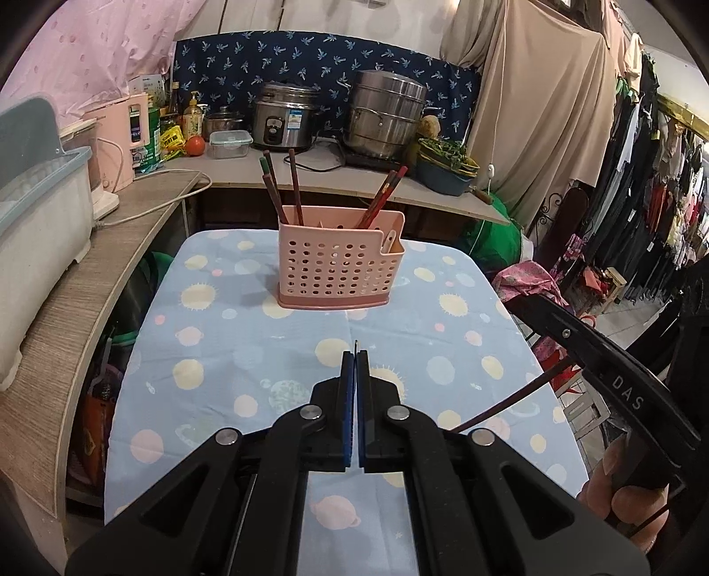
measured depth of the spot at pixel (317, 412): 3.0 inches
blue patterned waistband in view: 0
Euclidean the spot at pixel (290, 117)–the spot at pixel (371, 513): 41.1 inches
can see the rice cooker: 1
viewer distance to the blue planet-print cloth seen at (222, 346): 13.3 inches
